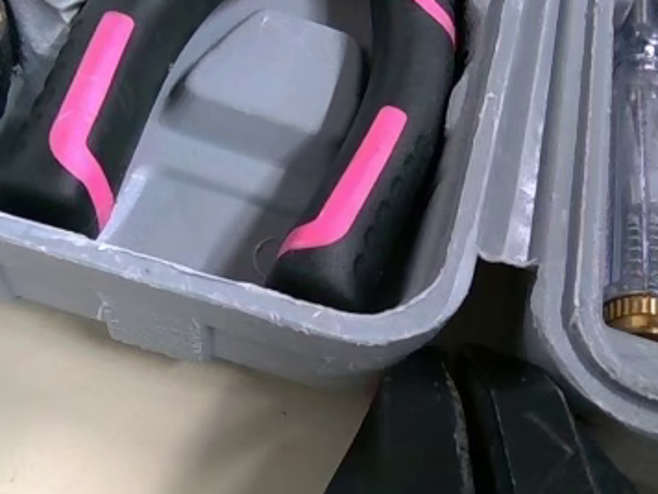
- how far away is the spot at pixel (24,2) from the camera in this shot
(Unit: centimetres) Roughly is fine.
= 11
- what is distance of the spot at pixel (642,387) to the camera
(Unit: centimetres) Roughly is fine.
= 7
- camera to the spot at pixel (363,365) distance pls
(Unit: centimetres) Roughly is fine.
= 8
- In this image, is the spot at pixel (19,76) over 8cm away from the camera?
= yes
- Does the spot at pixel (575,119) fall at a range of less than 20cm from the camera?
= yes
